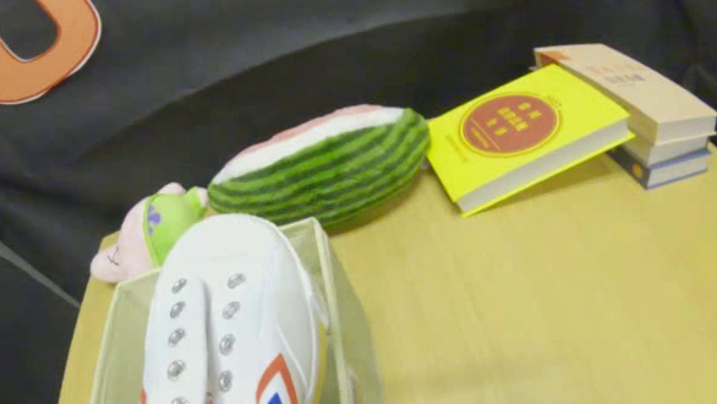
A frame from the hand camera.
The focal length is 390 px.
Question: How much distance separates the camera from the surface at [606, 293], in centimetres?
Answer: roughly 36.1 centimetres

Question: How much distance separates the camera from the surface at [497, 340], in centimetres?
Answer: roughly 34.7 centimetres

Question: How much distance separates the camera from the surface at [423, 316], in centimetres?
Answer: roughly 38.6 centimetres

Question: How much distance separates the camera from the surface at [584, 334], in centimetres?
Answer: roughly 33.0 centimetres

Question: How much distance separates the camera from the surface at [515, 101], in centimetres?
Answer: roughly 52.6 centimetres

